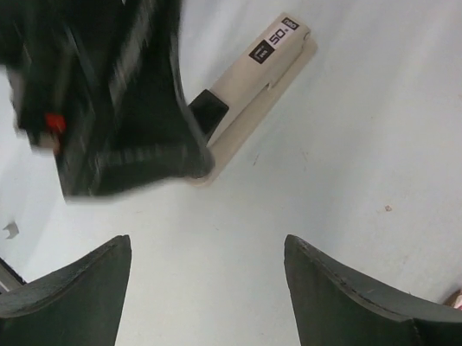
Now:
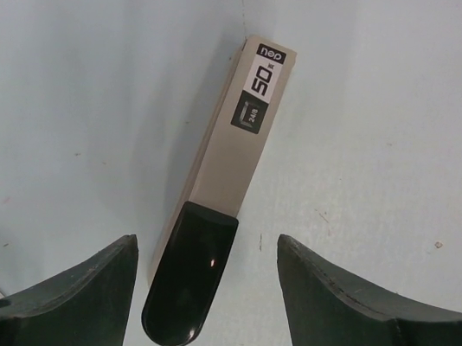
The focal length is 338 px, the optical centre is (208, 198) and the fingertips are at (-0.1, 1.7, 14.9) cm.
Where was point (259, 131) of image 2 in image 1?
[263, 63]
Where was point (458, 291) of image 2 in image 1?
[393, 255]
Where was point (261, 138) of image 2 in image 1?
[263, 68]
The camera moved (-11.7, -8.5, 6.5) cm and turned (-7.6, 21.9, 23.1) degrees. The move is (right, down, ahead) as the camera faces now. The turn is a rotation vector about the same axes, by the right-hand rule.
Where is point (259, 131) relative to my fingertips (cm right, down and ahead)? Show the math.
Match in image 1: (263, 63)
Lens distortion: small
With the camera's turn undone = (263, 63) rotated by (7.6, -21.9, -23.1) degrees = (60, 16)
Parallax in x = 60 - 259 = -199 px
Pixels from centre = 60 - 208 = -148 px
Depth = (focal length · move right - pixels from centre · move ahead) / parallax = (338 · (-11.7) - (-148) · 6.5) / (-199) = (-3954.6 - (-962)) / (-199) = -2992.6 / (-199) = 15.0 cm
Right of the camera = (x - centre x) · depth / focal length = (259 - 208) · 15.0 / 338 = 2.3 cm
Down from the camera = (y - centre y) · depth / focal length = (131 - 198) · 15.0 / 338 = -3.0 cm
Offset = (right, down, depth) - fingertips = (2.3, -3.0, 15.0) - (-0.1, 1.7, 14.9) = (2.4, -4.7, 0.1) cm
Between the fingers? no
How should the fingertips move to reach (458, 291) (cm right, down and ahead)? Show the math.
Match in image 1: (393, 255)
Lens distortion: small
With the camera's turn undone = (393, 255) rotated by (7.6, -21.9, -23.1) degrees = (249, 163)
Parallax in x = 249 - 458 = -209 px
Pixels from centre = 249 - 208 = 41 px
Depth = (focal length · move right - pixels from centre · move ahead) / parallax = (338 · (-11.7) - 41 · 6.5) / (-209) = (-3954.6 - 266.5) / (-209) = -4221.1 / (-209) = 20.2 cm
Right of the camera ≈ 15.3 cm
Down from the camera ≈ 5.8 cm
Offset = (right, down, depth) - fingertips = (15.3, 5.8, 20.2) - (-0.1, 1.7, 14.9) = (15.4, 4.1, 5.3) cm
Between the fingers? no
